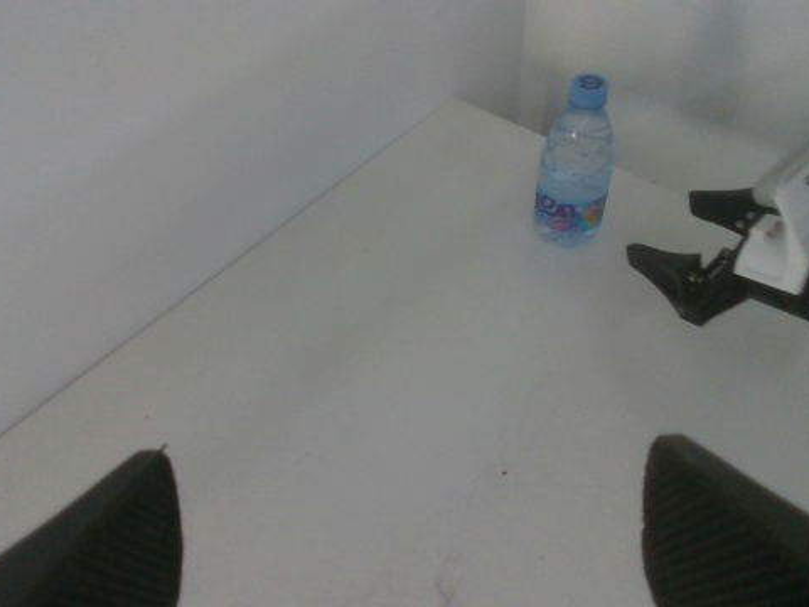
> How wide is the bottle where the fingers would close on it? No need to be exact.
61 mm
